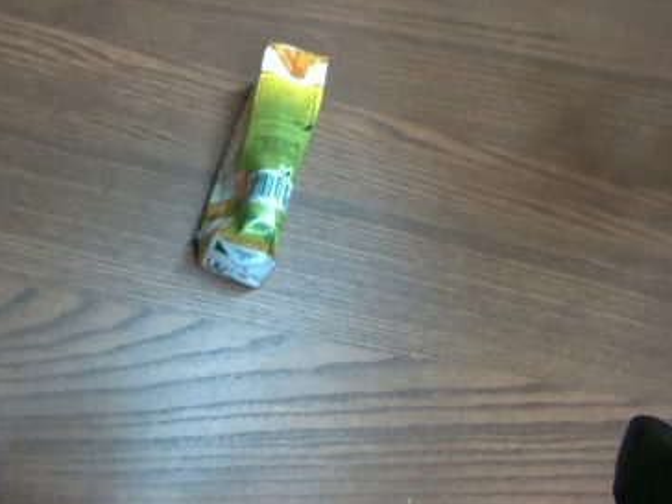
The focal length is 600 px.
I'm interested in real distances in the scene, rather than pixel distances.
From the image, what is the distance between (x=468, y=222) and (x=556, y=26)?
0.677 feet

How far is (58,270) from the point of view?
1.038ft

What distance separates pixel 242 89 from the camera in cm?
38.5

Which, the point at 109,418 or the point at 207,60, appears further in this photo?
the point at 207,60

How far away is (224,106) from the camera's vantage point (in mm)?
377

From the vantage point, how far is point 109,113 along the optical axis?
13.76 inches

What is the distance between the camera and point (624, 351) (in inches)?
17.00

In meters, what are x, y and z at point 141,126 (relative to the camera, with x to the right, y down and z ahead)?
(-0.118, -0.076, 0.354)

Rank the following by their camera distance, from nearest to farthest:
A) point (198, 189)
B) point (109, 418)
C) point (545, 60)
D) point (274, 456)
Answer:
point (109, 418) → point (274, 456) → point (198, 189) → point (545, 60)

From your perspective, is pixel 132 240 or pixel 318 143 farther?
pixel 318 143

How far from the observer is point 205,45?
1.260ft

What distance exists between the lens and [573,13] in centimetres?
51.1

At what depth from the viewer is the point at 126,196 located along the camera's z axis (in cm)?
34.0

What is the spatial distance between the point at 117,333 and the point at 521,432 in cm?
25.4

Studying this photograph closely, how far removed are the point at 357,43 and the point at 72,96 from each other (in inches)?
7.81

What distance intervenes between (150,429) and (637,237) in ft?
1.22

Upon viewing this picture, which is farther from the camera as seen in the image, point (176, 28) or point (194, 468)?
point (176, 28)

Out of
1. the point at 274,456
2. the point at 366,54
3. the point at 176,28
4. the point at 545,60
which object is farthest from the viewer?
the point at 545,60

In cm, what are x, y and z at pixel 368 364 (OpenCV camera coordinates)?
(1.8, 6.7, 36.4)

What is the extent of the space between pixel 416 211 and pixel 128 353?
20.4cm

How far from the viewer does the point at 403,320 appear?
379 millimetres

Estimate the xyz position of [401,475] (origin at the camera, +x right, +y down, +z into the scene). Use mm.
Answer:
(37, 129, 354)

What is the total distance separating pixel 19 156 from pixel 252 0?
188mm
